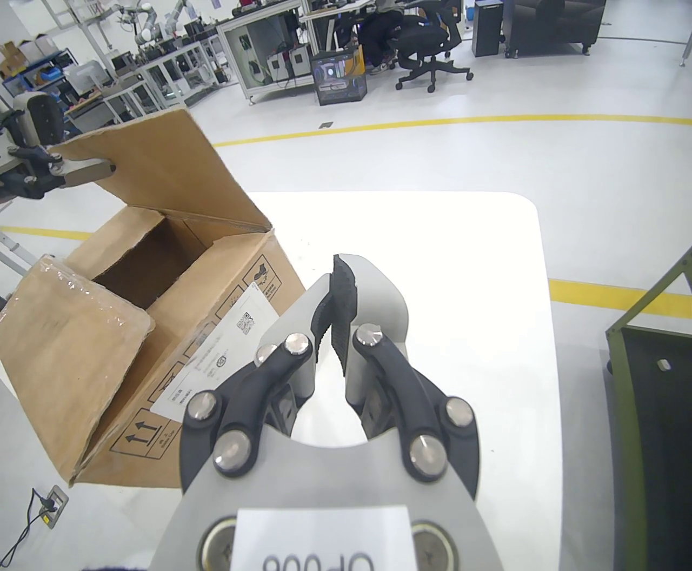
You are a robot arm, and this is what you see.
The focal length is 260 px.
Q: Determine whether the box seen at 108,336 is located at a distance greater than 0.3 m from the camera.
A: nope
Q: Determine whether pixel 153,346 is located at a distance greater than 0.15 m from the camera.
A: yep
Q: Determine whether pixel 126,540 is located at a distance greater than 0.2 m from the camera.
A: yep
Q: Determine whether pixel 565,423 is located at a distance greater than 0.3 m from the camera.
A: yep
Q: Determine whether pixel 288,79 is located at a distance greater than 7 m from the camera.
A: nope
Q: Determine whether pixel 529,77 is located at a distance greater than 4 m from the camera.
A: nope
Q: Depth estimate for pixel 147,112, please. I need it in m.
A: Pixel 147,112 sits about 4.15 m away.
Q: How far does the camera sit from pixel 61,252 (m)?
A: About 2.09 m from the camera.
